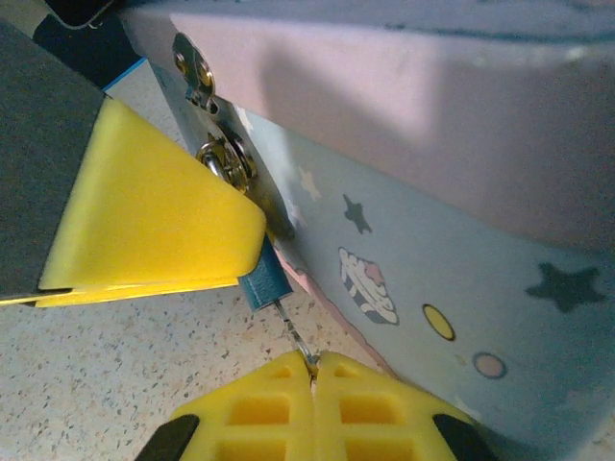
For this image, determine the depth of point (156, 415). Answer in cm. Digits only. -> 14.8
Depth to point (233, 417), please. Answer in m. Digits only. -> 0.068
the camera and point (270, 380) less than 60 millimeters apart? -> nope
